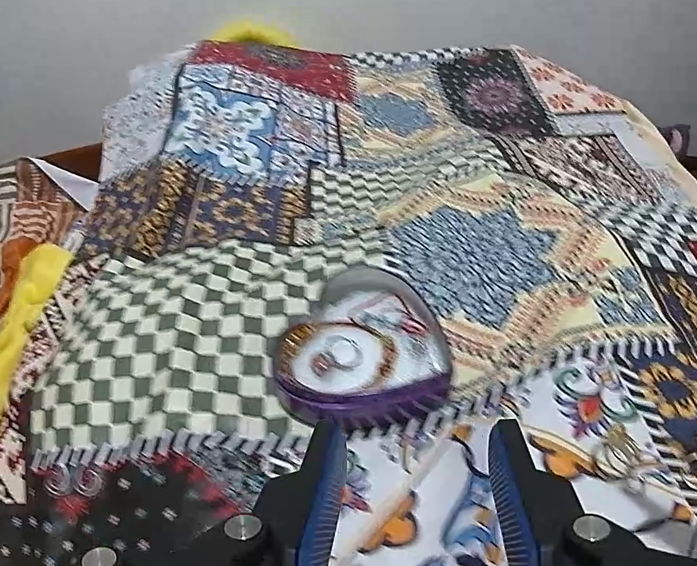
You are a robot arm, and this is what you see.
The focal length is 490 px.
How much more remote from the camera is the surface at (484, 37) than the surface at (422, 340), in cm? Round it. Spell it out. -> one hundred nine centimetres
How much more remote from the camera is the surface at (464, 190) than the surface at (679, 501), in cm? Round it. Spell it out. -> twenty-six centimetres
How much more remote from the camera is the surface at (173, 37) than the surface at (127, 181), in cm? Round it. Spell it out. -> seventy-two centimetres
The surface at (127, 181) to the surface at (464, 190), how far, in cm? Round it. Spell it out. -> thirty-six centimetres
